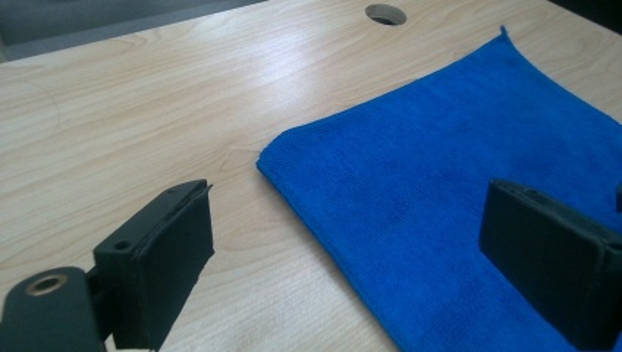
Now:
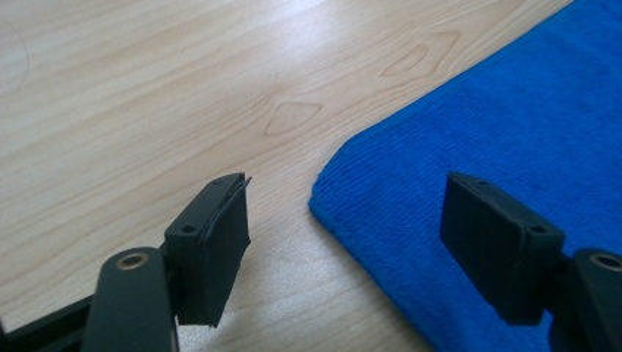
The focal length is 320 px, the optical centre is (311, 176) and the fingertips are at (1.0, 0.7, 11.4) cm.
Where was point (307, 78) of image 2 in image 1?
[253, 134]
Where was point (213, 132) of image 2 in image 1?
[185, 168]
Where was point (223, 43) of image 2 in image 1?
[198, 108]
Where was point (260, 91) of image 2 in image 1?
[220, 142]
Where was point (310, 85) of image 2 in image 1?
[254, 138]
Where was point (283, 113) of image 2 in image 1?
[234, 157]
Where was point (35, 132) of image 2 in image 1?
[62, 165]
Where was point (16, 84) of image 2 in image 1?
[50, 133]
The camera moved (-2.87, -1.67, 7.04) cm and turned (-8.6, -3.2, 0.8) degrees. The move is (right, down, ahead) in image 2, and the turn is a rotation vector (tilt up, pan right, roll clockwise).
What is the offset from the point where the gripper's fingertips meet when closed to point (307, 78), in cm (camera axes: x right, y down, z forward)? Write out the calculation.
Match in image 1: (253, 134)
Lens distortion: small
With the camera's turn undone = (253, 134) rotated by (8.6, 3.2, -0.8) degrees = (269, 85)
Shift in x = 269 - 307 = -38 px
Pixels from centre = 269 - 311 = -42 px
Depth = (focal length * move right - pixels from centre * move ahead) / shift = (320 * (-2.87) - (-42) * 7.04) / (-38) = (-918.4 - (-295.68)) / (-38) = -622.72 / (-38) = 16.4 cm
Right of the camera = (x - centre x) * depth / focal length = (307 - 311) * 16.4 / 320 = -0.2 cm
Down from the camera = (y - centre y) * depth / focal length = (78 - 176) * 16.4 / 320 = -5.0 cm
From the fingertips = (right, down, depth) - fingertips = (-0.2, -5.0, 16.4) - (1.0, 0.7, 11.4) = (-1.2, -5.7, 5.0) cm
Between the fingers? no
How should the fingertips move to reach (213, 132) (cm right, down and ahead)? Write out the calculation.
Match in image 1: (185, 168)
Lens distortion: small, but the parallax is too slight for a reliable depth
Depth by eye ~ 14.3 cm
Right of the camera = (x - centre x) * depth / focal length = (213 - 311) * 14.3 / 320 = -4.4 cm
Down from the camera = (y - centre y) * depth / focal length = (132 - 176) * 14.3 / 320 = -2.0 cm
From the fingertips = (right, down, depth) - fingertips = (-4.4, -2.0, 14.3) - (1.0, 0.7, 11.4) = (-5.4, -2.7, 2.9) cm
Between the fingers? no
